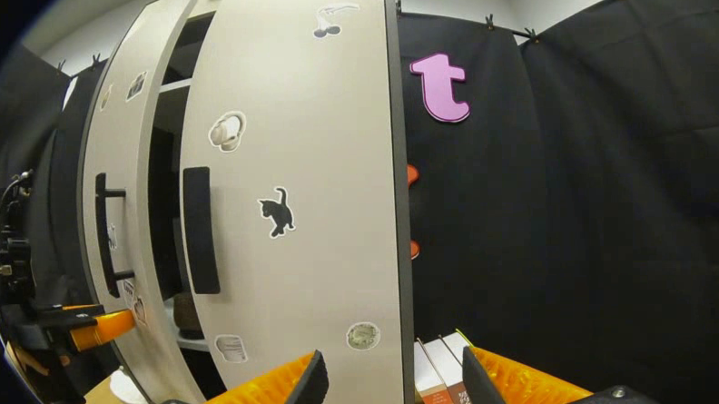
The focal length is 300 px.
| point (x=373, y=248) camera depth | 36.1cm |
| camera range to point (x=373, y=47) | 37.4cm |
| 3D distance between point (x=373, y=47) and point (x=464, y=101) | 67.2cm |
